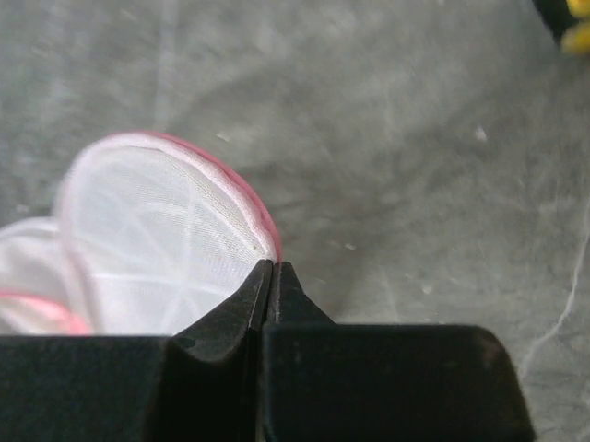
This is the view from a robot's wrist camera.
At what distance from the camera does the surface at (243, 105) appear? Roughly 223 mm from the viewpoint.
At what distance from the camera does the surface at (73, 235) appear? Roughly 224 mm from the viewpoint.
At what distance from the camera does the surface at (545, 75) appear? Roughly 162 mm from the viewpoint.
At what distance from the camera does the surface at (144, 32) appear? Roughly 248 mm from the viewpoint.
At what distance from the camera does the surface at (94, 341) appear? Roughly 33 mm from the viewpoint.
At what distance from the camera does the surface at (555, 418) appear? Roughly 171 mm from the viewpoint.
